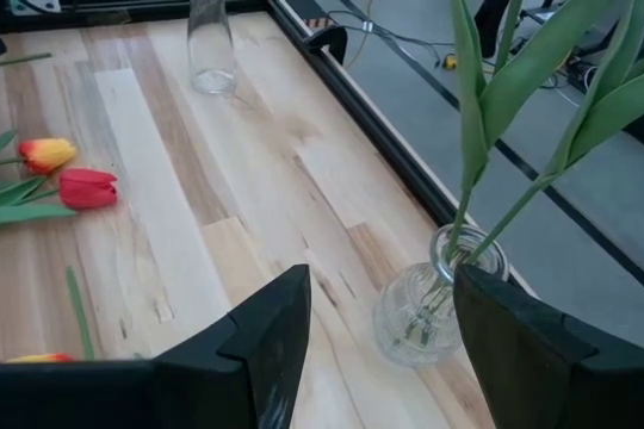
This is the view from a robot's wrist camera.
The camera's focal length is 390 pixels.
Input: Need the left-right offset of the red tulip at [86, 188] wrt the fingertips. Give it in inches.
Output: left 9.6
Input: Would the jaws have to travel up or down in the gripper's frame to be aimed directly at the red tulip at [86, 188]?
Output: down
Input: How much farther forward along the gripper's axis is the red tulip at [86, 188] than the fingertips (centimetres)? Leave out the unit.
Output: 23.1
